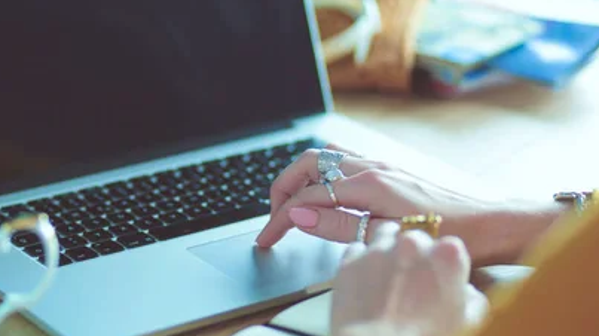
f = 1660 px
Which is nearer to the camera, would you say: the woven basket or the laptop keyboard?
the laptop keyboard
how far is the woven basket at 382,46 from the laptop keyboard at 156,205 in real life
0.34m
